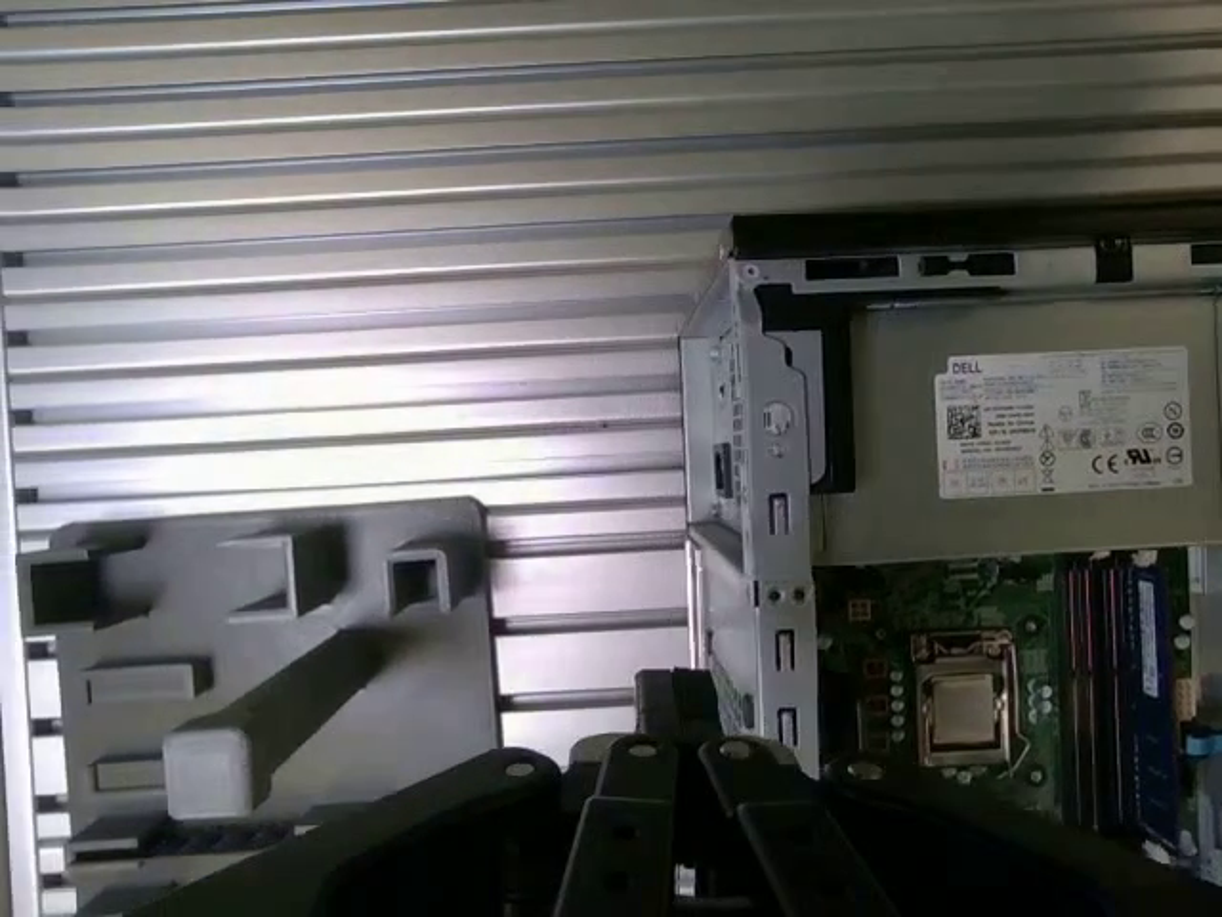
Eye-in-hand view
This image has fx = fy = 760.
1. Please, the length of the CPU socket at <965, 667>? Tell me briefly.
The true length of the CPU socket at <965, 667>, not its pixel size, is 6.5 centimeters.
2. Tell me the width of the CPU socket at <965, 667> in the real world. Tell me briefly.
The real width of the CPU socket at <965, 667> is roughly 4.6 centimeters.
